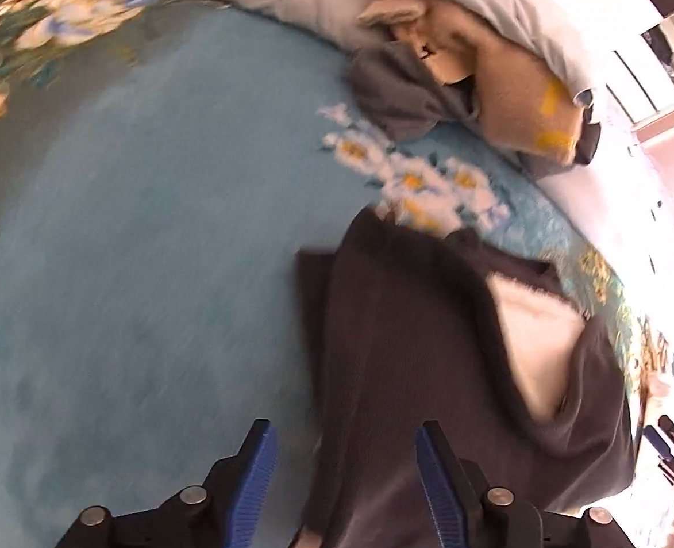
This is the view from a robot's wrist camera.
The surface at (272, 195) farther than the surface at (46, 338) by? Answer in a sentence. The offset in depth of the surface at (272, 195) relative to the surface at (46, 338) is 9.6 cm.
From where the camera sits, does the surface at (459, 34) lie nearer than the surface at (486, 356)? Nope
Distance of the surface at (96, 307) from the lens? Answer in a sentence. The camera is separated from the surface at (96, 307) by 18.8 cm.
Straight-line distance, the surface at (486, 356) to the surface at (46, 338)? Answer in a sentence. The real-world distance between the surface at (486, 356) and the surface at (46, 338) is approximately 31.2 cm.
